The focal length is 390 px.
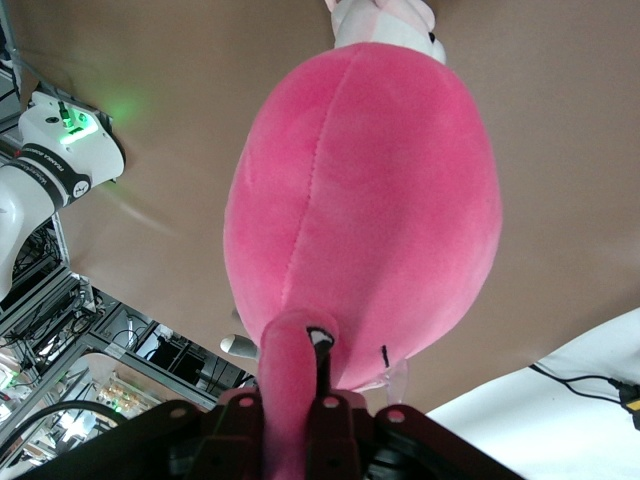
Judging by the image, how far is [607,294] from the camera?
60.3 centimetres

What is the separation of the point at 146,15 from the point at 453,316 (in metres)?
0.648

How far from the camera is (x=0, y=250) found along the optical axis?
0.673 meters

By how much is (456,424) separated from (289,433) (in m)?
1.100

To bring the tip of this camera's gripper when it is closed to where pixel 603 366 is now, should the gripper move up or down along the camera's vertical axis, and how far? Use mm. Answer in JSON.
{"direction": "down", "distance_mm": 166}

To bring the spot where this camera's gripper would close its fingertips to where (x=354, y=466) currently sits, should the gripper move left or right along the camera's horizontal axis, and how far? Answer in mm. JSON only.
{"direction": "right", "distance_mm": 17}

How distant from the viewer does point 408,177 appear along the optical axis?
0.157 meters

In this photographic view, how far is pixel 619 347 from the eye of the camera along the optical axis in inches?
26.45

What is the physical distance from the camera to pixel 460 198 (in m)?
0.162

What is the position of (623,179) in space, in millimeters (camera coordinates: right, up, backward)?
(378, 81, -483)

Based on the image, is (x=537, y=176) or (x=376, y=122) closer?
(x=376, y=122)

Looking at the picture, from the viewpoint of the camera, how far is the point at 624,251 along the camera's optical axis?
21.53 inches

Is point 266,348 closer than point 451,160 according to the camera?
Yes

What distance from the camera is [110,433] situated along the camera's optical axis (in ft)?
0.341

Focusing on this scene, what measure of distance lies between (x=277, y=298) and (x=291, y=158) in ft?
0.192

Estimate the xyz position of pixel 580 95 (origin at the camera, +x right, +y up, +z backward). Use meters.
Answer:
(0.295, 0.171, -0.441)

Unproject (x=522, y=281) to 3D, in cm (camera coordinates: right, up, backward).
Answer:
(33.6, -6.3, -64.9)

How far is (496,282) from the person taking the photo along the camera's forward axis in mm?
672

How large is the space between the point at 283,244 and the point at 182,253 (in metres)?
0.911

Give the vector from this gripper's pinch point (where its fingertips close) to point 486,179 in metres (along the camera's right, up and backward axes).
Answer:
(0.083, 0.091, -0.008)

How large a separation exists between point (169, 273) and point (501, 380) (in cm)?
89.3

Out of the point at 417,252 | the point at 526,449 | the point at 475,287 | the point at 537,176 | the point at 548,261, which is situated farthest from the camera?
the point at 526,449

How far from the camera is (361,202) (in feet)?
0.505

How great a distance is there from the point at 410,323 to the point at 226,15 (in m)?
0.543

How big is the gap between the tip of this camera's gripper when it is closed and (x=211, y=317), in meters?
1.084

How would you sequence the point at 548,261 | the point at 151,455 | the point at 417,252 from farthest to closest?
the point at 548,261, the point at 417,252, the point at 151,455

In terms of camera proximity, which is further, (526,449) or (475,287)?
(526,449)
